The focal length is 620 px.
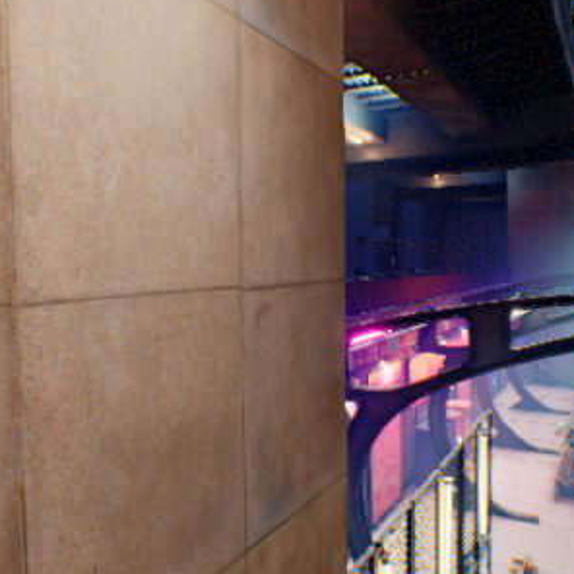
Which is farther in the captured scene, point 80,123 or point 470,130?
point 470,130

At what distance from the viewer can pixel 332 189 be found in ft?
15.1

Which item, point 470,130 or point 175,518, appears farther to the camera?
point 470,130

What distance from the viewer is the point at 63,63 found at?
7.79 feet

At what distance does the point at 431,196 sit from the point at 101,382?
4675cm

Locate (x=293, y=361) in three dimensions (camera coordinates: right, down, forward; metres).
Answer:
(0.05, 0.49, 4.07)

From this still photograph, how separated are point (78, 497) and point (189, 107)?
1.85 metres

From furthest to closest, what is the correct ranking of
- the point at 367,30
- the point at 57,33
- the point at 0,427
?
the point at 367,30, the point at 57,33, the point at 0,427

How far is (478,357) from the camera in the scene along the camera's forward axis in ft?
38.2

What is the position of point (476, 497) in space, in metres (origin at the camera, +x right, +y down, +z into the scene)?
(3.23, 3.60, 10.51)

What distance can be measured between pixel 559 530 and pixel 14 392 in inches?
736

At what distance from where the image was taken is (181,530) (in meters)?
3.03

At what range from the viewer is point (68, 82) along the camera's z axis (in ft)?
7.87

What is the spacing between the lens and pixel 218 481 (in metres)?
3.30

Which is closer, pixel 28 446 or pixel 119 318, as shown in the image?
pixel 28 446

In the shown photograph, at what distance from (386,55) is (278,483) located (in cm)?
1731

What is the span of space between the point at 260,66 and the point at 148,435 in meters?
2.20

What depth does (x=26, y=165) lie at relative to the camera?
223cm

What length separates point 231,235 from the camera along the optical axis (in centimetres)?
341

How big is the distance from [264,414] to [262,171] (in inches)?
57.2

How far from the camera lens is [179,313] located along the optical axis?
3003mm

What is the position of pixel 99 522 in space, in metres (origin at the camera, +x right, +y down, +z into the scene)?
(-0.77, 0.97, 2.55)

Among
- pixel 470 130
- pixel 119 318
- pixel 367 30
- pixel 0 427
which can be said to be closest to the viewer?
pixel 0 427
